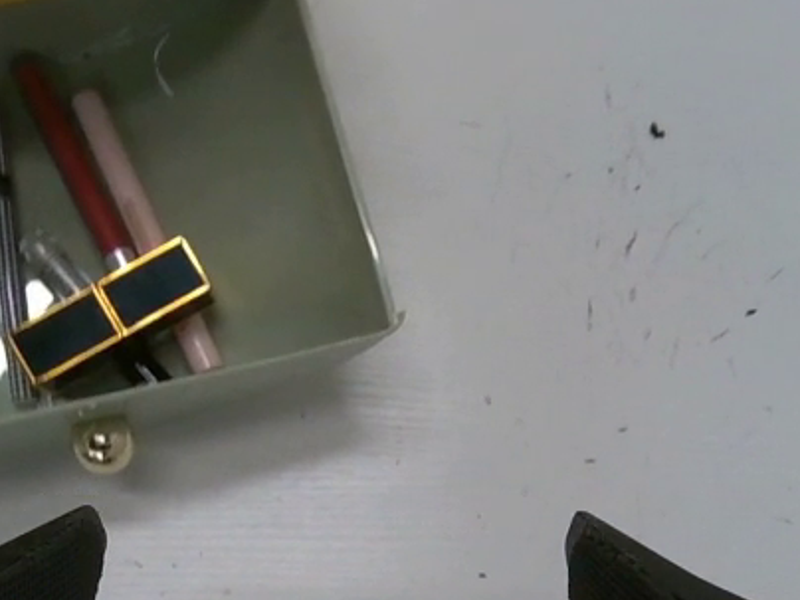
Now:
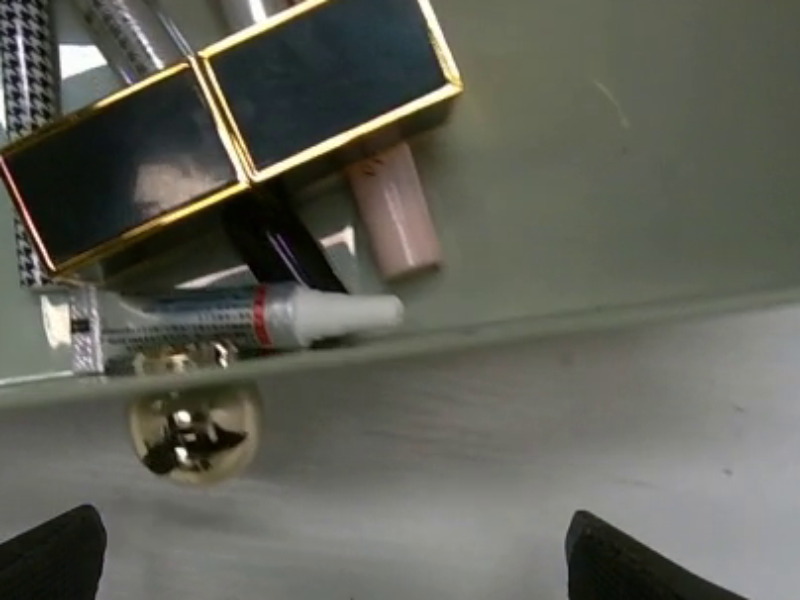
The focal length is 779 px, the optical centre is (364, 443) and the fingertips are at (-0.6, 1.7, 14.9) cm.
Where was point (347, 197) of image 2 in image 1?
[175, 342]
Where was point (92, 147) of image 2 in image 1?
[50, 328]
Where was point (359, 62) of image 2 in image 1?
[166, 279]
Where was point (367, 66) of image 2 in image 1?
[169, 280]
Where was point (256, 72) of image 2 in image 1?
[120, 288]
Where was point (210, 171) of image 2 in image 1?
[105, 332]
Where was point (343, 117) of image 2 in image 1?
[162, 302]
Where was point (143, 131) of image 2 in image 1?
[73, 319]
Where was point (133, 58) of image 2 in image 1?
[64, 289]
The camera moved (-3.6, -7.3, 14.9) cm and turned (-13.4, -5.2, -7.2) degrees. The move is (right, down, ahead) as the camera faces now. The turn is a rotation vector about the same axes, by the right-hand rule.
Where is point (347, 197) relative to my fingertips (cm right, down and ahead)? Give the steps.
Match in image 1: (175, 342)
Lens distortion: small
Corrected for the turn = (175, 342) rotated by (13.4, 5.2, 7.2) degrees = (266, 131)
Parallax in x = 266 - 347 = -81 px
Pixels from centre = 266 - 364 = -98 px
Depth = (focal length · move right - pixels from centre · move ahead) / parallax = (779 · (-3.6) - (-98) · 14.9) / (-81) = (-2804.4 - (-1460.2)) / (-81) = -1344.2 / (-81) = 16.6 cm
Right of the camera = (x - centre x) · depth / focal length = (347 - 364) · 16.6 / 779 = -0.4 cm
Down from the camera = (y - centre y) · depth / focal length = (197 - 443) · 16.6 / 779 = -5.2 cm
Offset = (right, down, depth) - fingertips = (-0.4, -5.2, 16.6) - (-0.6, 1.7, 14.9) = (0.2, -6.9, 1.7) cm
Would closing now pinch that exact spot? no
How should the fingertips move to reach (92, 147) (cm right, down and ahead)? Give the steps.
Match in image 1: (50, 328)
Lens distortion: too large to triangulate
Estimated depth ≈ 13.2 cm
Right of the camera = (x - centre x) · depth / focal length = (92 - 364) · 13.2 / 779 = -4.6 cm
Down from the camera = (y - centre y) · depth / focal length = (147 - 443) · 13.2 / 779 = -5.0 cm
Offset = (right, down, depth) - fingertips = (-4.6, -5.0, 13.2) - (-0.6, 1.7, 14.9) = (-4.0, -6.7, -1.7) cm
Would closing now pinch that exact spot? no
